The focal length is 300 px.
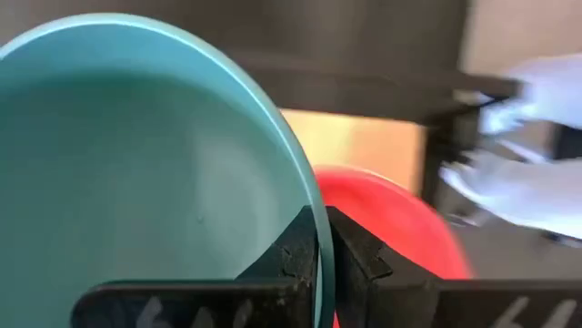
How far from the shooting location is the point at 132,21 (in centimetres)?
9.1

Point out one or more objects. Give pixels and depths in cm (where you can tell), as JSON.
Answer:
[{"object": "red bowl", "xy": [391, 227]}, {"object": "teal bowl", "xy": [136, 173], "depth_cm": 14.5}]

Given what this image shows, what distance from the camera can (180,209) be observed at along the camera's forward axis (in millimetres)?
146

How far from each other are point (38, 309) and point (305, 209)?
0.446 ft

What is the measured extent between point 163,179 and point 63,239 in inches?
2.14

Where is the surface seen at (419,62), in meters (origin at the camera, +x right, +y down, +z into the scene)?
(0.149, -0.123, 0.346)

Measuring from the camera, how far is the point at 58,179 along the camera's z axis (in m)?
0.137

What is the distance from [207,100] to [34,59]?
2.44 inches

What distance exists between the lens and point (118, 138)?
13.9cm

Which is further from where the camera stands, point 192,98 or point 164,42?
point 192,98

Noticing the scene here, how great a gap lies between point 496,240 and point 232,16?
415 millimetres

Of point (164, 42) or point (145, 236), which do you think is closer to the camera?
point (164, 42)

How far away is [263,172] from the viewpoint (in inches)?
5.18

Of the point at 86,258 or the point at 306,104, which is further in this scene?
the point at 306,104

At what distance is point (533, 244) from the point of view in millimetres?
360

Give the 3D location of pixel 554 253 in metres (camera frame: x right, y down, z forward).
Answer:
(0.323, 0.107, 0.360)

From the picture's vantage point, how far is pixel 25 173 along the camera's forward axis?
0.130m

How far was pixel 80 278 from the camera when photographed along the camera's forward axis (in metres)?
0.140
